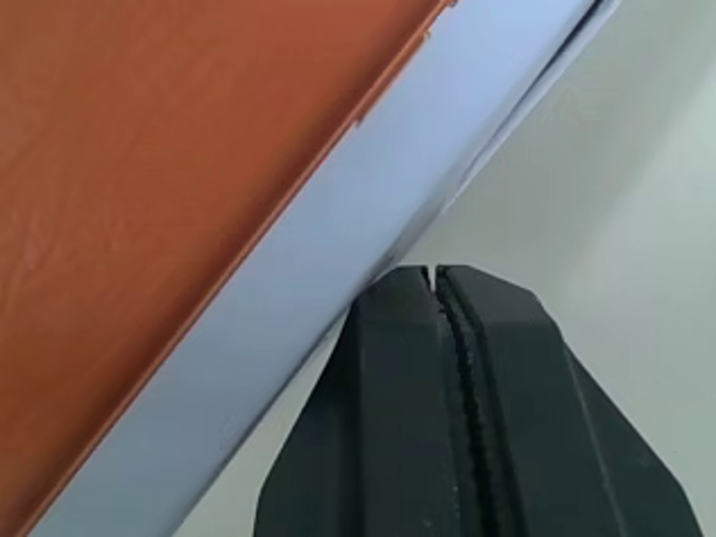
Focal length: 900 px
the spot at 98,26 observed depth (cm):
9.0
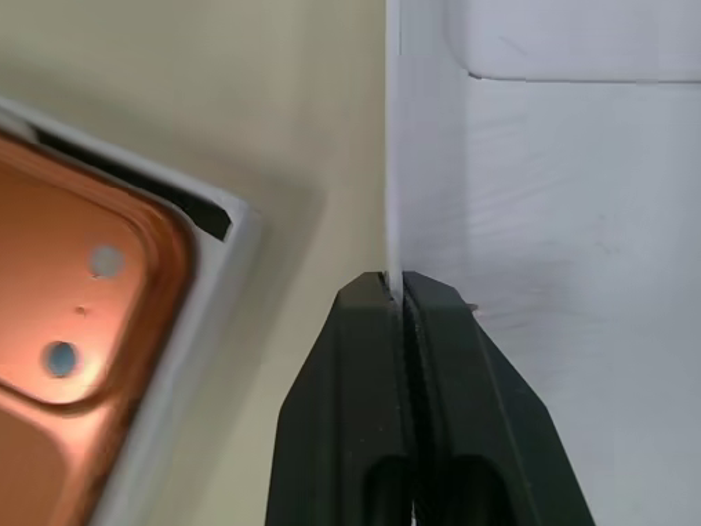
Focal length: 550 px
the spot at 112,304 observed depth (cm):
10.0
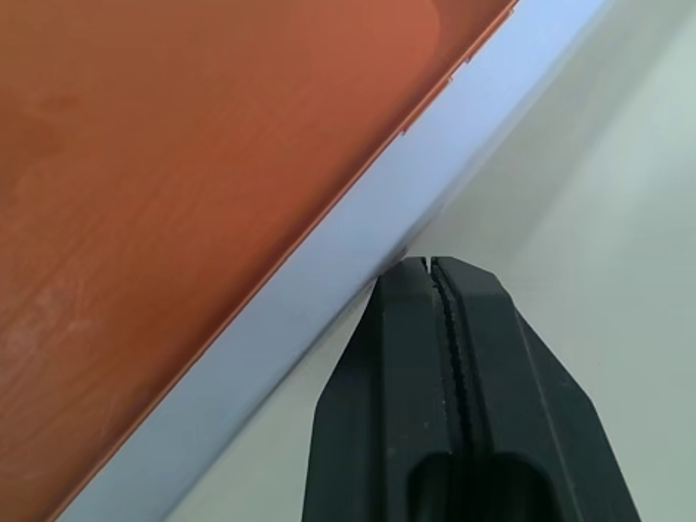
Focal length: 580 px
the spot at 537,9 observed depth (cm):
8.3
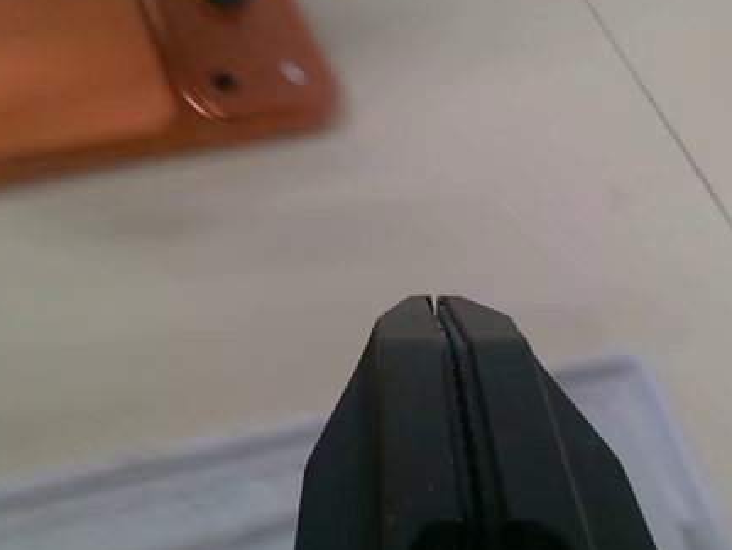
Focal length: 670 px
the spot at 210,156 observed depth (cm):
20.3
